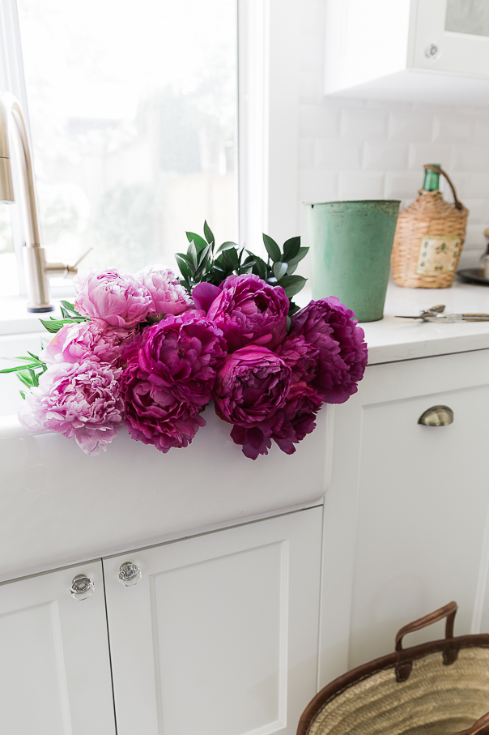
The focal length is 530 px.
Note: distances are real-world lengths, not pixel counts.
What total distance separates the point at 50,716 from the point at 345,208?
95 centimetres

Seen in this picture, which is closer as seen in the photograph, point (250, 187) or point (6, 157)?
point (6, 157)

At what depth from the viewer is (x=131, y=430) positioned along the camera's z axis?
2.02 feet

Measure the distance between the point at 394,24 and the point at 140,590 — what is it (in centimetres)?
117

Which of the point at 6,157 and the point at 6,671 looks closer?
the point at 6,671

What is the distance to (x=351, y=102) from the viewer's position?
4.62ft

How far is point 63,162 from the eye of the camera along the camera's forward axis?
4.19 ft

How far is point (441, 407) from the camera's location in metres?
0.99

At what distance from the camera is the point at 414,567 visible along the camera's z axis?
1.07 m

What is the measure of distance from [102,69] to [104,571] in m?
1.12

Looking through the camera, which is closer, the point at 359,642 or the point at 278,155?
the point at 359,642

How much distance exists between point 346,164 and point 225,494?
1.04m

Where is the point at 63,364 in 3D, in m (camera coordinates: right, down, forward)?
(-0.21, 0.00, 0.62)

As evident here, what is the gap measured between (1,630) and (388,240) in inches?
35.4

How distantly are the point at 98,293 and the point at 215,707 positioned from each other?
2.39ft

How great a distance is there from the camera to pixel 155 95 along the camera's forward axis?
1.32m

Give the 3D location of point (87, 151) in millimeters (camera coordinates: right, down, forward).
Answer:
(-381, -522, 1291)

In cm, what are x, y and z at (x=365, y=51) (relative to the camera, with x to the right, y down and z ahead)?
(27, -70, 120)

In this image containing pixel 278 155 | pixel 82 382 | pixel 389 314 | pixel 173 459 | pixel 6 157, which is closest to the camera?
pixel 82 382

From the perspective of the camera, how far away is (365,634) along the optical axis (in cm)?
105

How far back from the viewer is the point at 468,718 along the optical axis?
1080 mm

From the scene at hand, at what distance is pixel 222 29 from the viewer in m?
1.35

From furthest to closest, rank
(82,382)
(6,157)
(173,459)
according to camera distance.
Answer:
(6,157) → (173,459) → (82,382)
